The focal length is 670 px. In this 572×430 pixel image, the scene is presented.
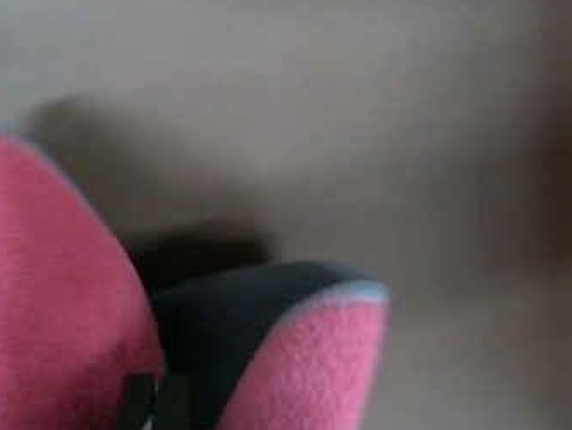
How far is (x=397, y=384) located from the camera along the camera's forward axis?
280mm

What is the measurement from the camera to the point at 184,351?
218mm

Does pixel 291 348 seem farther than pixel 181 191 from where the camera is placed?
No

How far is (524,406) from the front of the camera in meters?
0.29

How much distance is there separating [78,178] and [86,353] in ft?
0.28

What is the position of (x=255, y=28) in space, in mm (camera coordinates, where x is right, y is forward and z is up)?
(-10, 213, 61)

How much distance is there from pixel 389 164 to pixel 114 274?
10.4 cm

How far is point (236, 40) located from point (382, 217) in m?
0.08

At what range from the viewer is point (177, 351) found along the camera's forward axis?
221 millimetres

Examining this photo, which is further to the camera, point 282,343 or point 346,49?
point 346,49

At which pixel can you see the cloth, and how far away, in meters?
(62, 308), 0.169 meters

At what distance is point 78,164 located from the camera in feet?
0.76

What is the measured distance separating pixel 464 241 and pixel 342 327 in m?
0.10

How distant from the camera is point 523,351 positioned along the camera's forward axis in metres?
0.28

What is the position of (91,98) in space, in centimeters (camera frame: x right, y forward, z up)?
(-6.7, 22.0, 4.0)

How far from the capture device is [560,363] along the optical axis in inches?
10.96

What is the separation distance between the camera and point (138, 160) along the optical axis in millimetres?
232

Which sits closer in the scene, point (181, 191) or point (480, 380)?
point (181, 191)
